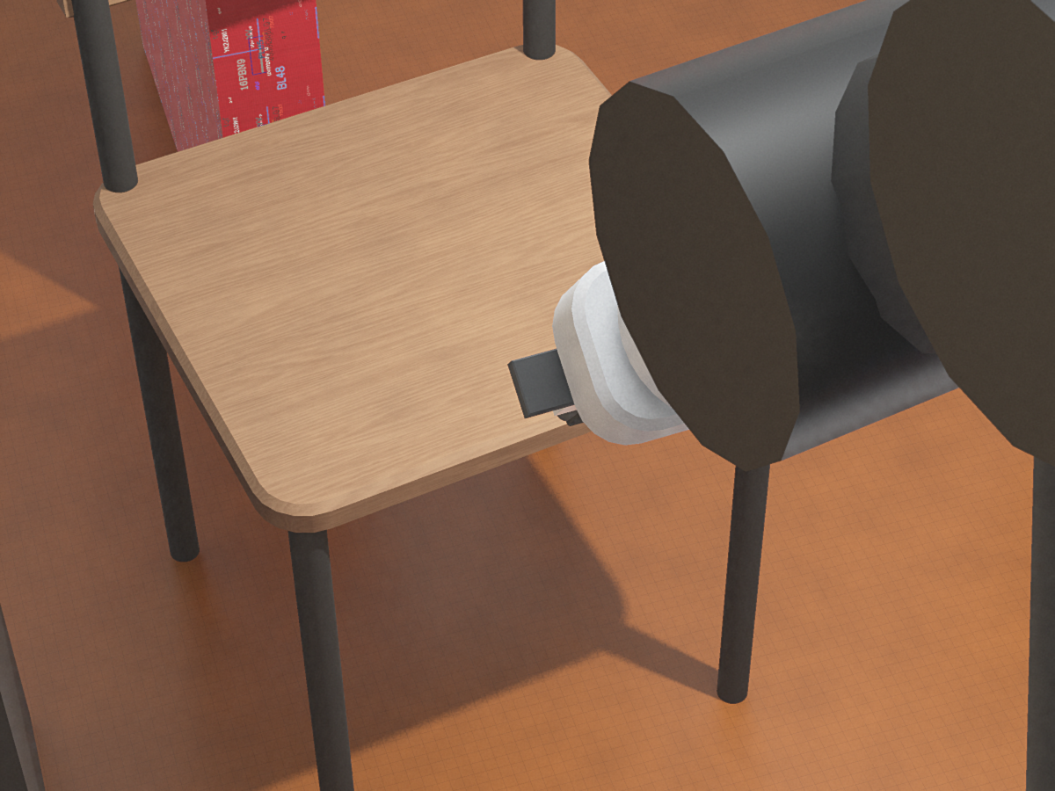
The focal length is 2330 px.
Prompt: Tell me how far into the scene the spot at pixel 853,790 sits, measured from the camera.
Response: roughly 79.7in

Prompt: i need the depth for the spot at pixel 903,161
Response: roughly 17.6in

Prompt: Estimate the distance between the camera and the spot at pixel 925,358.
Response: roughly 20.6in

Prompt: Depth-wise, the spot at pixel 930,127 or the spot at pixel 854,719: which comes first?
Response: the spot at pixel 930,127

Prompt: Tell me the distance from the viewpoint to the spot at pixel 458,737.
Response: roughly 81.4in

Prompt: Roughly how far is the spot at pixel 722,398 from the spot at pixel 903,161 in the actual scene?
Response: roughly 4.5in

